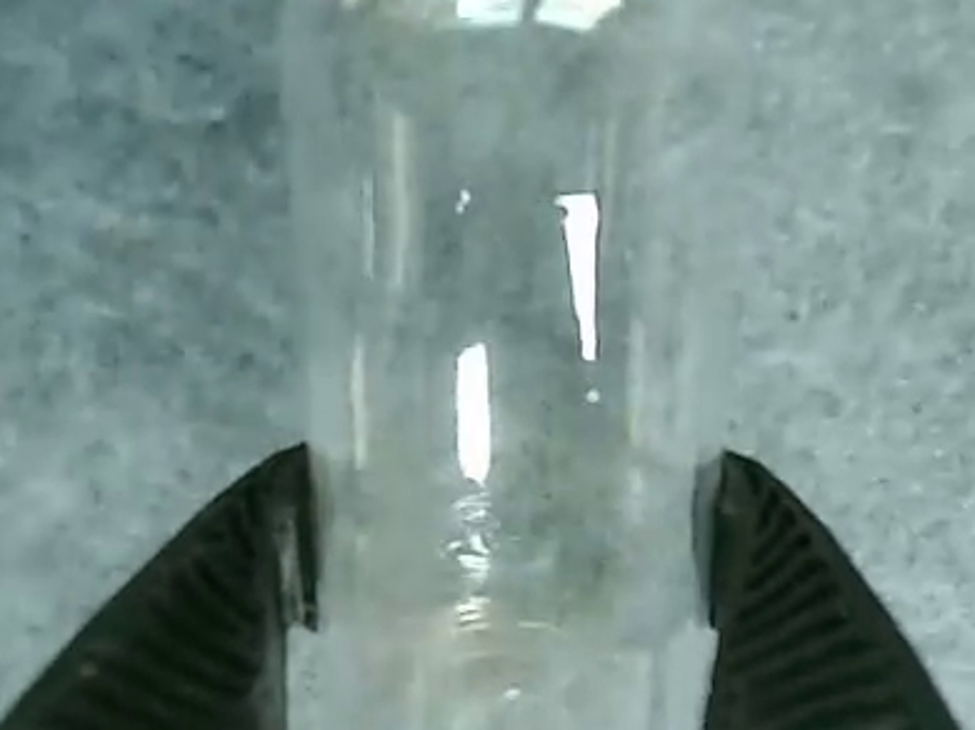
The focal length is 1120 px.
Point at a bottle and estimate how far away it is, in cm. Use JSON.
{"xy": [491, 98], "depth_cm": 11.5}
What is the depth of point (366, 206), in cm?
12.3
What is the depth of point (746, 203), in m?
0.127
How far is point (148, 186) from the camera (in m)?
0.126
